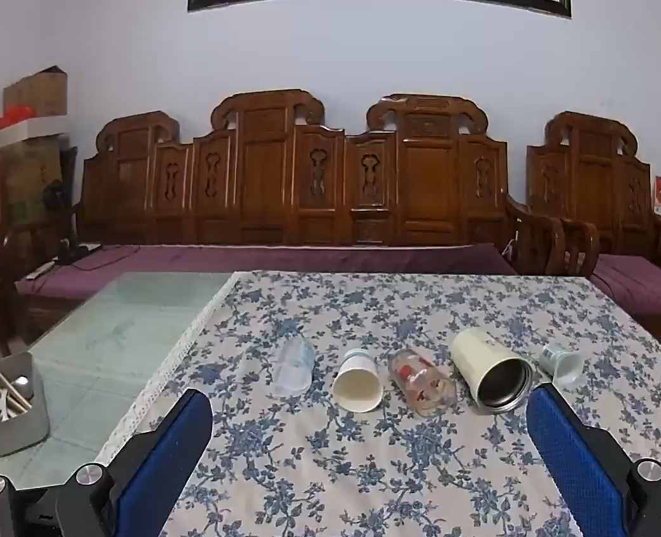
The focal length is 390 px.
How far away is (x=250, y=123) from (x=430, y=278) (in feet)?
3.71

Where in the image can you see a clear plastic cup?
[295, 366]

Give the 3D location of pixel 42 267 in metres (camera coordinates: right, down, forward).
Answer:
(-1.321, -0.016, 1.430)

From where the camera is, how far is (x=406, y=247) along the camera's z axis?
62.57 inches

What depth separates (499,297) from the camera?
86.1cm

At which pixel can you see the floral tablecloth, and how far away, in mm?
[372, 484], 399 mm

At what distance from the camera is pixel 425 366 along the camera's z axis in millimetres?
523

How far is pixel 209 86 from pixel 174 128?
0.26 metres

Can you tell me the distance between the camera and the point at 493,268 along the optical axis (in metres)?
1.36

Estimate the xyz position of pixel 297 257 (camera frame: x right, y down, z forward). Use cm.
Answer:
(-13.0, -4.3, 151.4)

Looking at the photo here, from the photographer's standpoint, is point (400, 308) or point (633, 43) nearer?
point (400, 308)

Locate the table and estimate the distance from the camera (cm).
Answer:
(117, 331), 75.2 cm

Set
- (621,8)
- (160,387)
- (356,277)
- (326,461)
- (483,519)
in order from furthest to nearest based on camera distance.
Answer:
1. (621,8)
2. (356,277)
3. (160,387)
4. (326,461)
5. (483,519)

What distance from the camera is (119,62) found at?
64.80 inches

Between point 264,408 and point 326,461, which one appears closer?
point 326,461

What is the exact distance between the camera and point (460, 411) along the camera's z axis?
50.8cm

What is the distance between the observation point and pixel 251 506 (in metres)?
0.37

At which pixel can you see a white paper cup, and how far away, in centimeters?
(357, 382), 51.7 centimeters

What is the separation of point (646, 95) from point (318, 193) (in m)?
1.73

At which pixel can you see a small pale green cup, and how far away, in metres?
(561, 361), 0.522 metres

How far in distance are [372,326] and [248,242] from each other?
1082 millimetres

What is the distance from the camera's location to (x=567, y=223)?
3.601 feet

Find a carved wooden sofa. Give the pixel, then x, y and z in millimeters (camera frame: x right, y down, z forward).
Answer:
[295,179], at (-154, -386, 1660)
